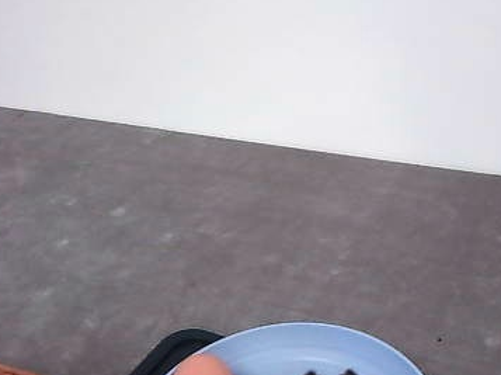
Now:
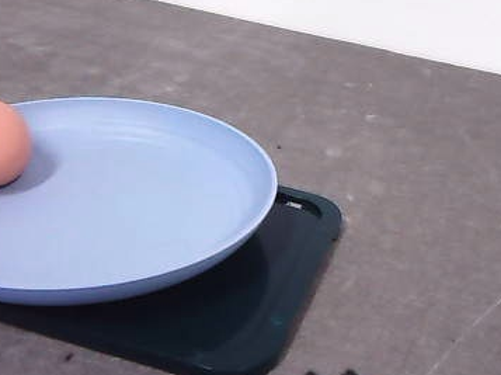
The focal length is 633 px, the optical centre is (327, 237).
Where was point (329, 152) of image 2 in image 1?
[488, 341]
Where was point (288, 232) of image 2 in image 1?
out of view
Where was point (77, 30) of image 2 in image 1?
[252, 205]
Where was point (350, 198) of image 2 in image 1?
out of view
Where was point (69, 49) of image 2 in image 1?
[248, 233]
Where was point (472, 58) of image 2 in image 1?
out of view
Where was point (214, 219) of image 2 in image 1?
out of view
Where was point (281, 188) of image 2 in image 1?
out of view
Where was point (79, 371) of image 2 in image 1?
out of view
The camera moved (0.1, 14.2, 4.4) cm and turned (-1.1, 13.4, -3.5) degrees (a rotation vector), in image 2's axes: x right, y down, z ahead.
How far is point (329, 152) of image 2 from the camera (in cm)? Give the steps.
In image 1: (488, 341)
Lens distortion: small
Without the rotation = (488, 341) rotated by (1.1, -13.4, 3.5) degrees = (330, 330)
Parallax in y = 330 − 152 = 178 px
Pixels from centre = 330 − 237 = 93 px
Depth = (focal length × move down − pixels from centre × move ahead) ÷ parallax = (633 × 14.2 − 93 × 4.4) ÷ 178 = (8988.6 − 409.2) ÷ 178 = 8579.4 ÷ 178 = 48.2 cm
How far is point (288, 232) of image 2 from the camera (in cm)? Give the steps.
In image 1: out of view, so can't triangulate
Depth by eye ≈ 37.0 cm
